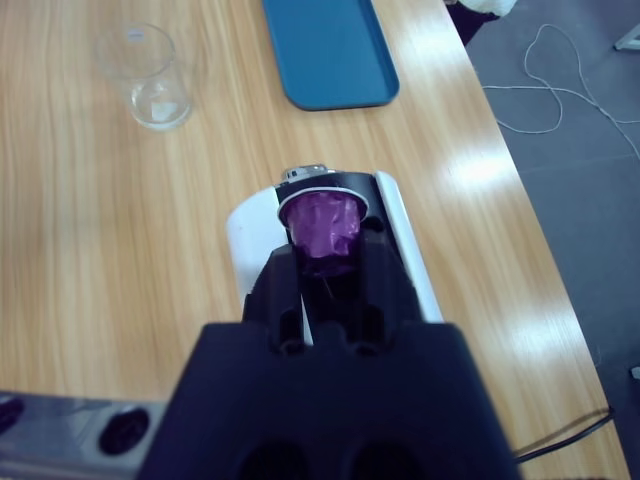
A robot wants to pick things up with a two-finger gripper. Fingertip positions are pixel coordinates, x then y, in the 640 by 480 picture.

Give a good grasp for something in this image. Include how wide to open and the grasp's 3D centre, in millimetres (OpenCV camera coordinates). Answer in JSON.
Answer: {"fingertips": [[109, 89], [180, 61]], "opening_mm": 90, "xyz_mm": [-220, -217, 355]}

